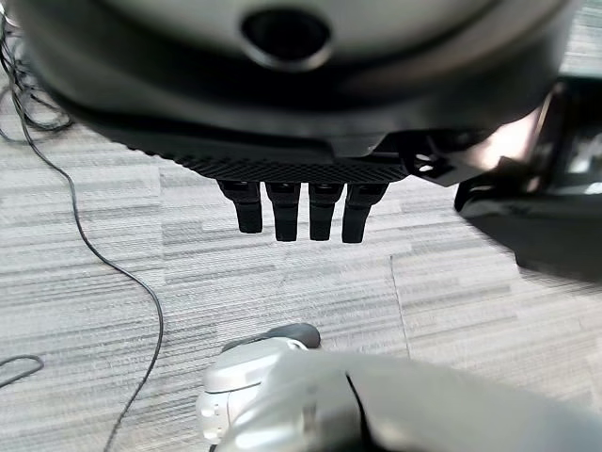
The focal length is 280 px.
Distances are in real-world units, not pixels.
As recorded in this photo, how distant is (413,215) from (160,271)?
0.585m

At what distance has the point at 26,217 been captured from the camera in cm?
55.8

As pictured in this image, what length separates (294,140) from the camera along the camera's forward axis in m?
0.063

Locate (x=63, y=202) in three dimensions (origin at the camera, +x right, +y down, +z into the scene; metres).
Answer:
(-0.506, -0.069, 0.574)

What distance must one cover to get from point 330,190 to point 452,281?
2.146ft

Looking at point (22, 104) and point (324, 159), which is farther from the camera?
point (22, 104)

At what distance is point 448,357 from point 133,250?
72.8 centimetres

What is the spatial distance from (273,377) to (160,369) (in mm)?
402

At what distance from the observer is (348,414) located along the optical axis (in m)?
0.136

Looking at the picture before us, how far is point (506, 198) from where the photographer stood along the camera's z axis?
7.5cm

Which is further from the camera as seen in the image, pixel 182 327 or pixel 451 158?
pixel 182 327

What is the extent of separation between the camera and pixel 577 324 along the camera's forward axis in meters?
0.754

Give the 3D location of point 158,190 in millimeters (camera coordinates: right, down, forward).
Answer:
(-332, -99, 608)

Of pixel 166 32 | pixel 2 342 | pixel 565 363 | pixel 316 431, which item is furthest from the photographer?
pixel 565 363

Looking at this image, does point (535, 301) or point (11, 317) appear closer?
point (11, 317)

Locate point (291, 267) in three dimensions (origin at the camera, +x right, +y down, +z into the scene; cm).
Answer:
(-5.1, 6.7, 62.6)

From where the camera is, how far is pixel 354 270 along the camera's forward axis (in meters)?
0.649

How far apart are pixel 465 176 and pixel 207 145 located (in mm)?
65

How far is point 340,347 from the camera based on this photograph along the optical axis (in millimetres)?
614

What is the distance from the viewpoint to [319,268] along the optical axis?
636mm

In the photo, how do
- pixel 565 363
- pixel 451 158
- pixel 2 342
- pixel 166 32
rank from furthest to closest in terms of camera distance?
pixel 565 363, pixel 2 342, pixel 451 158, pixel 166 32

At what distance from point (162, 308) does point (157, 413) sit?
195mm

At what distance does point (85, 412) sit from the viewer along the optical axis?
0.521 m
